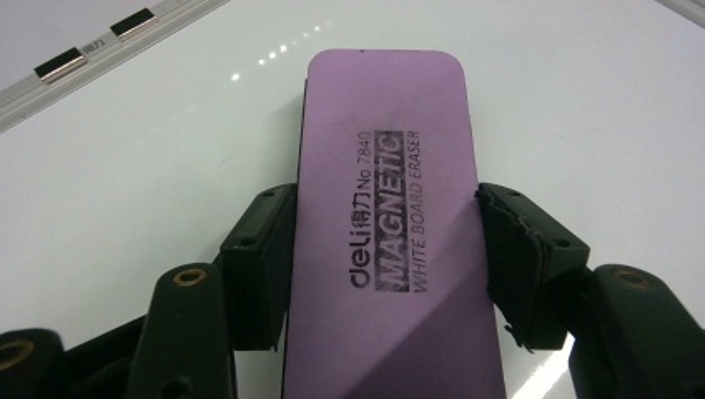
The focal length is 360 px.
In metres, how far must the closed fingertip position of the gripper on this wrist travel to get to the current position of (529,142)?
0.07

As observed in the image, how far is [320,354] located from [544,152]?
11.2 cm

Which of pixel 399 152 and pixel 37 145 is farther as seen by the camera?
pixel 37 145

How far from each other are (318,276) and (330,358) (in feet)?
0.06

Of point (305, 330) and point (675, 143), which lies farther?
point (675, 143)

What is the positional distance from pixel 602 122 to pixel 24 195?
218mm

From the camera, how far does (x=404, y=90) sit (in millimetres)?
99

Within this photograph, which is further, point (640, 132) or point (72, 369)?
point (640, 132)

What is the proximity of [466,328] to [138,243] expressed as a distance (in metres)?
0.11

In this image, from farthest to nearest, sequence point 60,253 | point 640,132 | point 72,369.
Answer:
point 640,132 → point 60,253 → point 72,369

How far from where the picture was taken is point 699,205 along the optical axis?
12.8 cm

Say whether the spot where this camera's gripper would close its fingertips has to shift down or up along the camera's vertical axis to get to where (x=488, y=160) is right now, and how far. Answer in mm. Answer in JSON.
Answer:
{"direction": "up", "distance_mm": 21}

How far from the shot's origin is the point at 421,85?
0.10 m

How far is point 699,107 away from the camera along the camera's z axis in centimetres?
14.5

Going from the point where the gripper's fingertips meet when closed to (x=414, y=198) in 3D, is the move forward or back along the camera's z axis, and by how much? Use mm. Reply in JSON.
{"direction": "back", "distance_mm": 25}

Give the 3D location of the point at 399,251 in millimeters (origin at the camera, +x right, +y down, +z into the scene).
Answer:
(11, 12, 83)

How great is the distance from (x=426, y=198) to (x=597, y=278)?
0.125ft

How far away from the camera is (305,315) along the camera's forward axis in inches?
3.06

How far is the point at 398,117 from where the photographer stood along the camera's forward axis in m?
0.10

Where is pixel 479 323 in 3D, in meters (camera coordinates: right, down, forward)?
(0.028, 0.027, 0.078)

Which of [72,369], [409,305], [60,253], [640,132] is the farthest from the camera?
[640,132]

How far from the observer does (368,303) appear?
7.9cm

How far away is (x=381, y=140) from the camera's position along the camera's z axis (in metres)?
0.09

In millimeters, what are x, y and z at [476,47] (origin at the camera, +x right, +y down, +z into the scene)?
(54, -66, 155)

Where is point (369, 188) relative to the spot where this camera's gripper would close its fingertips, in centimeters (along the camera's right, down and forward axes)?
(-0.6, -0.9, -2.4)

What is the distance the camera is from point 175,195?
0.418 ft

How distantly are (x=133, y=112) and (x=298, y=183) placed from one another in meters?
0.09
